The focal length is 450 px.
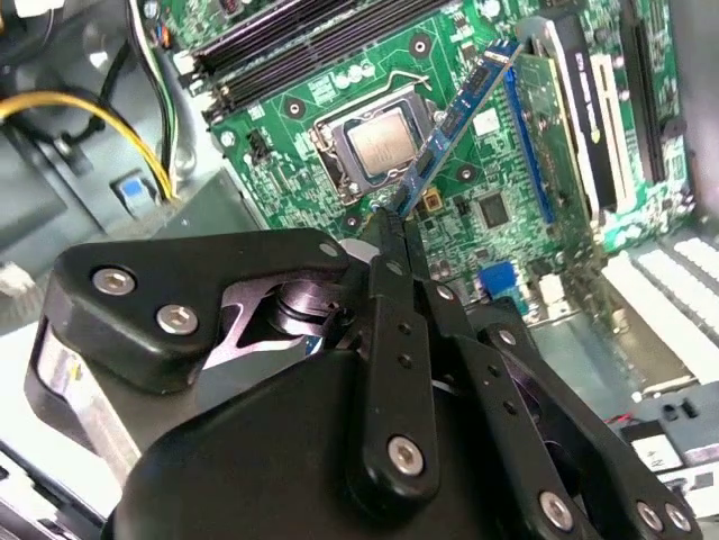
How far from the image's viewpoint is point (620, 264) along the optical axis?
0.912 feet

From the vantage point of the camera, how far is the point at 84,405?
0.242 ft

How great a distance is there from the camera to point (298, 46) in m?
0.229

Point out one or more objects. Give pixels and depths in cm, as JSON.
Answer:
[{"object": "memory stick", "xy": [454, 128], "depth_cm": 18.0}]

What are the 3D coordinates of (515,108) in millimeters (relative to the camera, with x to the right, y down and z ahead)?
(85, -86, 241)

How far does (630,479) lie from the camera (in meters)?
0.087

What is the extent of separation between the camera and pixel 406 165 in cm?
25.7

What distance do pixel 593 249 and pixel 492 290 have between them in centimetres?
8.2

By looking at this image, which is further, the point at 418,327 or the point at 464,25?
the point at 464,25

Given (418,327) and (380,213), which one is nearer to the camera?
(418,327)

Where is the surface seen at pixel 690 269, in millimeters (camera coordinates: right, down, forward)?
(187, 2, 247)

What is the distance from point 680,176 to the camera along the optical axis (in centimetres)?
26.0

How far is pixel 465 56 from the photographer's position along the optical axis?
0.766ft

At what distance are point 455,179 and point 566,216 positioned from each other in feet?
0.220

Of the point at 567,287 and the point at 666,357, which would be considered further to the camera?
the point at 567,287

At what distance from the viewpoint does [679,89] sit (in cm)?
23.9

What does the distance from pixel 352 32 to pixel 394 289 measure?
16.9 cm

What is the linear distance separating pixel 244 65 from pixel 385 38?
75 millimetres
